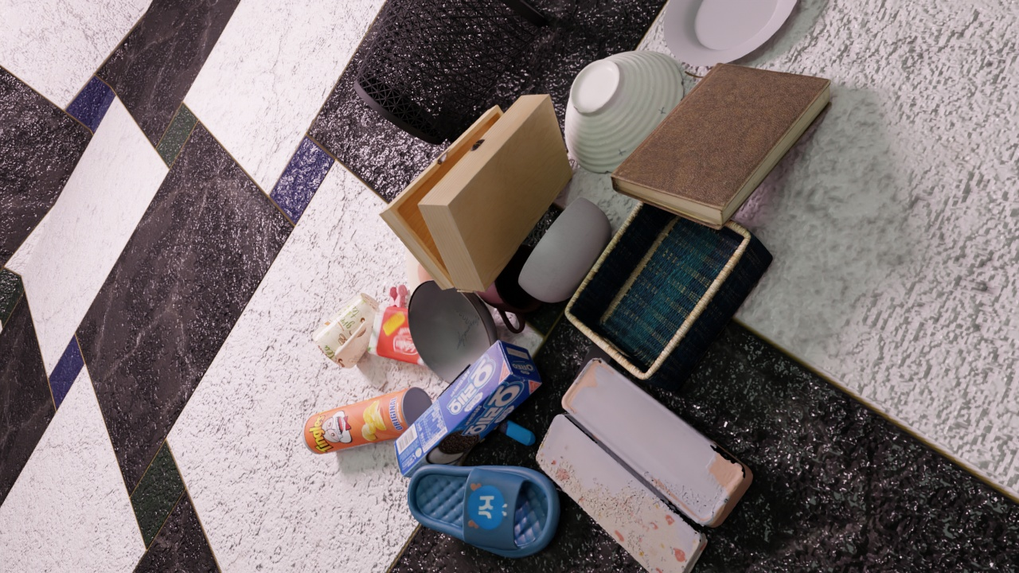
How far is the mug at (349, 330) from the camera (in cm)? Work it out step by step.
Edge pixels: (322, 352), (378, 304)
Physical size ≈ 11.1 cm
Size in pixels = sqrt((378 - 322)^2 + (352 - 304)^2) = 74 px
Focal length ≈ 730 px
Distance = focal length * physical size / size in pixels = 730 * 11.1 / 74 = 109.5 cm
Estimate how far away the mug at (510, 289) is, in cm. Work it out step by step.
Edge pixels: (531, 246), (482, 300)
Physical size ≈ 9.5 cm
Size in pixels = sqrt((531 - 482)^2 + (300 - 246)^2) = 73 px
Distance = focal length * physical size / size in pixels = 730 * 9.5 / 73 = 95.0 cm
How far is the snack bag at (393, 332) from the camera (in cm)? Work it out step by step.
Edge pixels: (396, 306), (396, 360)
Physical size ≈ 7.8 cm
Size in pixels = 360 - 306 = 54 px
Distance = focal length * physical size / size in pixels = 730 * 7.8 / 54 = 105.4 cm
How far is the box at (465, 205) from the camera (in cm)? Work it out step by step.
Edge pixels: (402, 243), (552, 101)
Physical size ≈ 25.7 cm
Size in pixels = sqrt((552 - 402)^2 + (243 - 101)^2) = 207 px
Distance = focal length * physical size / size in pixels = 730 * 25.7 / 207 = 90.6 cm
